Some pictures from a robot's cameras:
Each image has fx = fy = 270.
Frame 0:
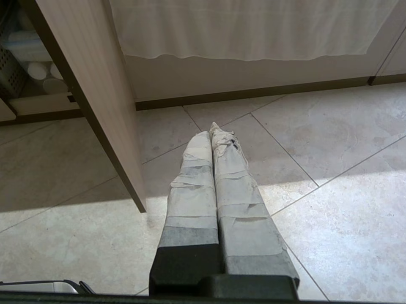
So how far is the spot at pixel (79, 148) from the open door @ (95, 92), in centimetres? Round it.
56
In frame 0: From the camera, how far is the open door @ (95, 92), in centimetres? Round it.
42
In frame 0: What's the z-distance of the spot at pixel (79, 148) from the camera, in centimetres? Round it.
91
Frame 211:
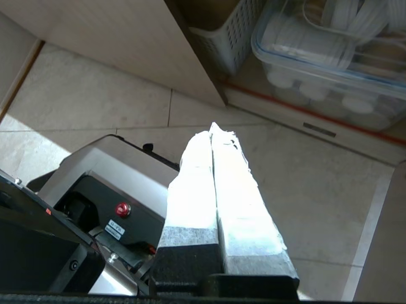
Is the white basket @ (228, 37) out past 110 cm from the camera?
Nope
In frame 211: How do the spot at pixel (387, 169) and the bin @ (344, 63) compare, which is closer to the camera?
bin @ (344, 63)
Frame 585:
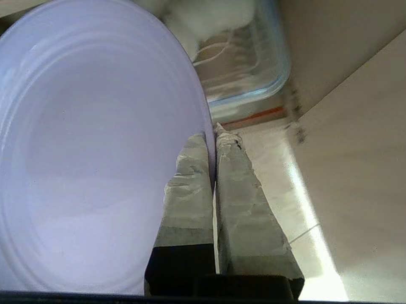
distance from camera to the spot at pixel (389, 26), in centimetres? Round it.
19
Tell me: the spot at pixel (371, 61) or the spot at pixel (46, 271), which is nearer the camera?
spot at pixel (46, 271)
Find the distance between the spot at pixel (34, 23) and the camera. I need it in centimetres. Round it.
17
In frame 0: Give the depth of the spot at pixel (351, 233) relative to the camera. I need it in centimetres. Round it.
74
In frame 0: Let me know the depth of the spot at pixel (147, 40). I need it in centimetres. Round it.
76
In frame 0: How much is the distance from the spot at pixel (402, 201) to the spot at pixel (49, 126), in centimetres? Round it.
116
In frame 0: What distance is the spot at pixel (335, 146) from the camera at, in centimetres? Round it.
90
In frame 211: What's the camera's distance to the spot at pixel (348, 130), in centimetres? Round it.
58
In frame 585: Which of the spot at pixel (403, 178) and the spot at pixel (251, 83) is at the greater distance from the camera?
spot at pixel (251, 83)
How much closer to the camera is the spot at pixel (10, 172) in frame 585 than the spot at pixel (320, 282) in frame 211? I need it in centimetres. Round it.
43
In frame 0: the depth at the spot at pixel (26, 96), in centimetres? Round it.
91
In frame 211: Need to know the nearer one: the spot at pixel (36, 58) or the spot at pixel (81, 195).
spot at pixel (81, 195)
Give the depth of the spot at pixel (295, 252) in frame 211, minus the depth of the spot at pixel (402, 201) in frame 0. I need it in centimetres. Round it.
-13
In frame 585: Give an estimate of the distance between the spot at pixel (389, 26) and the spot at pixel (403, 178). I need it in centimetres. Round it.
12
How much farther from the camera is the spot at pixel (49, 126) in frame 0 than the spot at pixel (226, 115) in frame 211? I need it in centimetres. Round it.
17
